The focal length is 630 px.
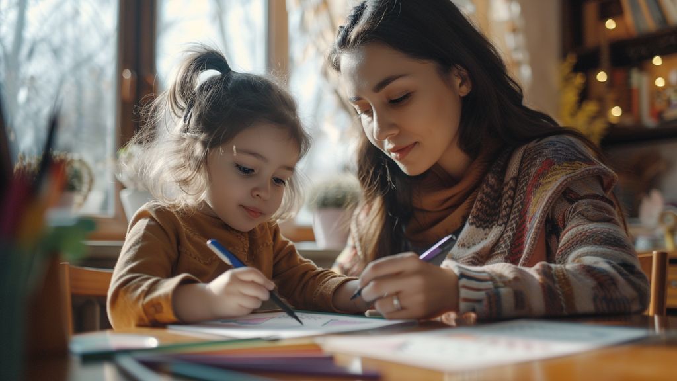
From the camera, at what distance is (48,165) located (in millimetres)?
392

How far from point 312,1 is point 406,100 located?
1.75 metres

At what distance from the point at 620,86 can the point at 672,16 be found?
43cm

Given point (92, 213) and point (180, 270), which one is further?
point (92, 213)

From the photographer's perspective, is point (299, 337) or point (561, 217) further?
point (561, 217)

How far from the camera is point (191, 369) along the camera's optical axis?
46cm

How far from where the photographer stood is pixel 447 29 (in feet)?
4.24

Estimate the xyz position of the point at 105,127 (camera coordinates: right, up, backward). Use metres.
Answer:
(-0.84, 0.22, -2.28)

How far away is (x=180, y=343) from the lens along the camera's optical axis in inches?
24.0

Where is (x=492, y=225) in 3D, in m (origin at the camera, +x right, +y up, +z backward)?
(0.29, -0.07, -1.20)

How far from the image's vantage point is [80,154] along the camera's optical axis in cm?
219

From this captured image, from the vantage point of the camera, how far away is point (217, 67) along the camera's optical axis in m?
1.26

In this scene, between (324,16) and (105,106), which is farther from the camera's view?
(324,16)

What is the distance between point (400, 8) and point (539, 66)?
2.69m

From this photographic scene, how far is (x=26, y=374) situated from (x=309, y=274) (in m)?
0.68

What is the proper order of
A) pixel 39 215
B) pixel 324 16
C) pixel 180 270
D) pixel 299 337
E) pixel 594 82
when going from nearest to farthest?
pixel 39 215 < pixel 299 337 < pixel 180 270 < pixel 324 16 < pixel 594 82

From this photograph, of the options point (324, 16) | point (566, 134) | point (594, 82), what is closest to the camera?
point (566, 134)

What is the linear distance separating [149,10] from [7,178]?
215 centimetres

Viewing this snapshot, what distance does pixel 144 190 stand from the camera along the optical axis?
1957 millimetres

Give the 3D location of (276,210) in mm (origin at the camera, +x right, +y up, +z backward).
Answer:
(-112, -35, -1152)

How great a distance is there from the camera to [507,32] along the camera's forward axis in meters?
3.62

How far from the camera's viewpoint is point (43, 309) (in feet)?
1.86
